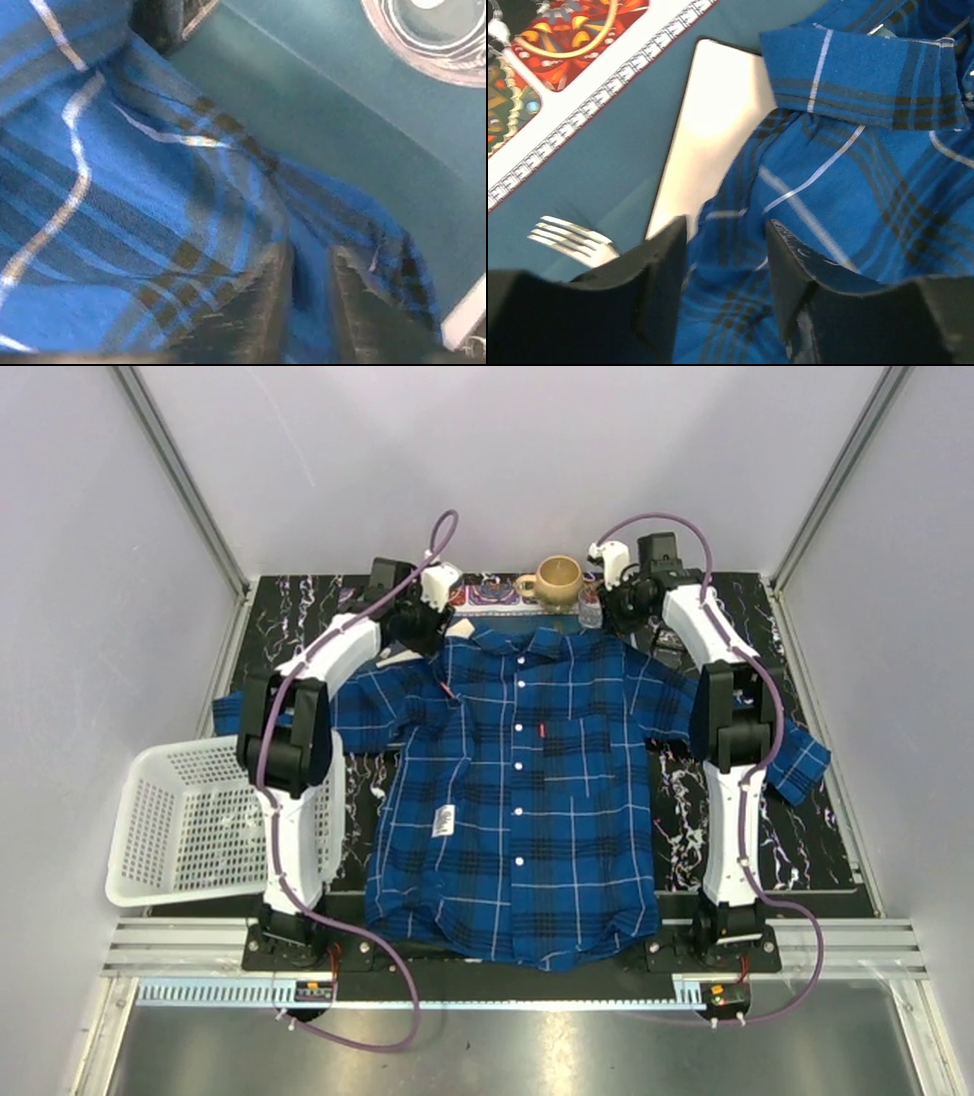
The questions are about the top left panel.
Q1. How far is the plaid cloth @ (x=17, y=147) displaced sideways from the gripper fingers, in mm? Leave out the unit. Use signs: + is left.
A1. +89

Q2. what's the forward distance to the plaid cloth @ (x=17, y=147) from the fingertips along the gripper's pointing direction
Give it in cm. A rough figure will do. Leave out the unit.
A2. 4

